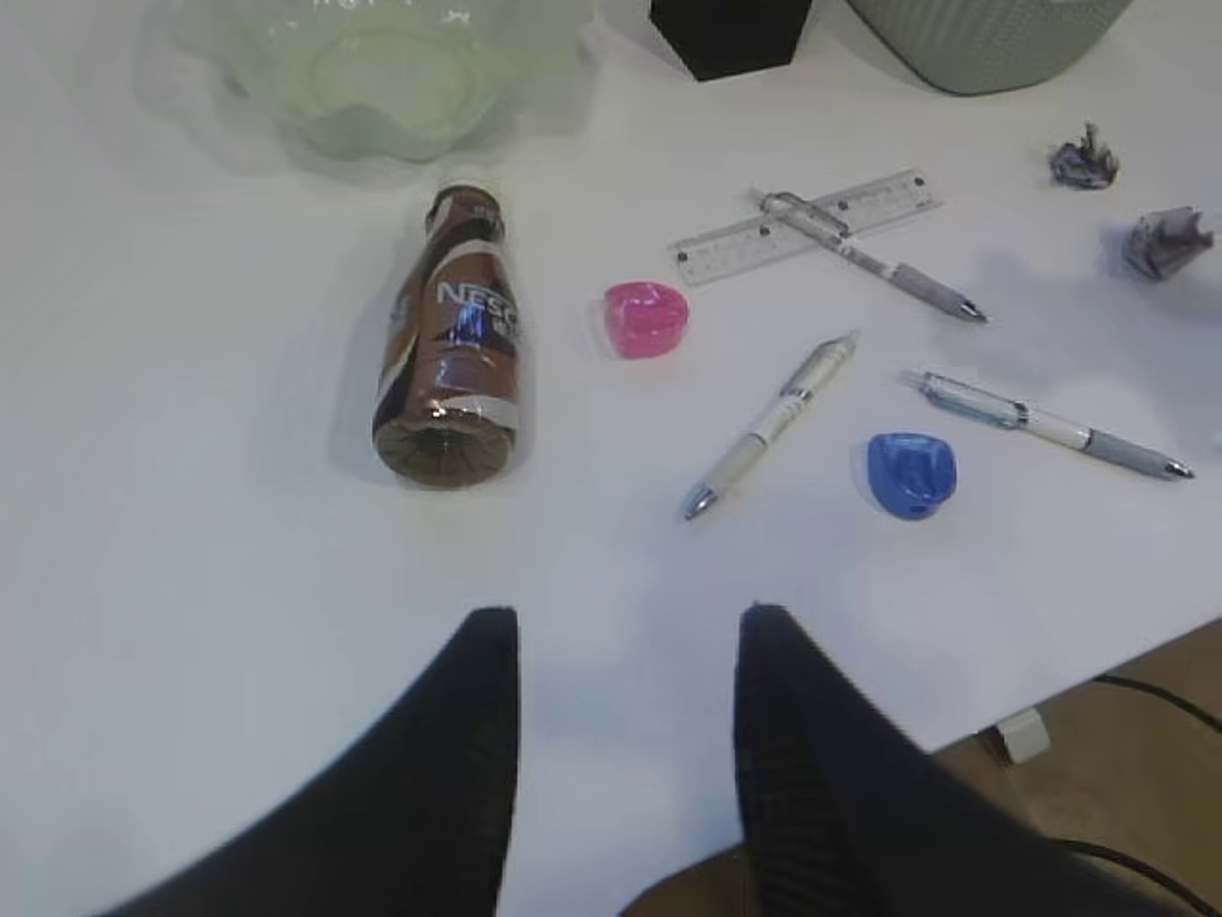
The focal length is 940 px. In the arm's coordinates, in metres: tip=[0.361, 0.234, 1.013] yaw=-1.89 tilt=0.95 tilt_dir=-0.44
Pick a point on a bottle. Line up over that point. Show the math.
Bottle: pixel (447, 392)
Spot straight below the gripper: (496, 905)
Offset right in the image ~ -0.037 m
Offset up in the image ~ 0.172 m
Image right, in the arm's axes = (cos(yaw), sin(yaw)) = (cos(-1.89), sin(-1.89)) = (-0.314, -0.949)
Image up, in the arm's axes = (-sin(yaw), cos(yaw)) = (0.949, -0.314)
Move = offset right * image right + offset up * image up = -0.037 * (-0.314, -0.949) + 0.172 * (0.949, -0.314) = (0.175, -0.019) m
New position = tip + move = (0.361, 0.234) + (0.175, -0.019) = (0.536, 0.215) m
Length of the move = sqrt(0.175**2 + (-0.019)**2) = 0.176 m
Lined up before moving (within 0.02 m)? 0.176 >= 0.02, so no
